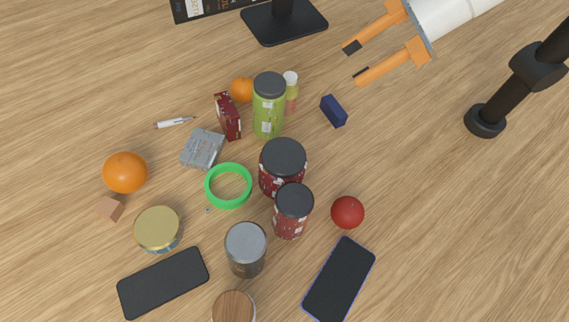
**Camera-wise, the spot at pixel (x=162, y=276) or the can at (x=245, y=249), which is closer?**
The can at (x=245, y=249)

**The phone at (x=338, y=282) is how far from the camera?**
58.9 cm

**Given 100 cm, is the spot at pixel (x=564, y=190) nearer the camera than that?**
Yes

**Give the 3D distance separating the phone at (x=338, y=282) and the can at (x=245, y=249).**
20.0 cm

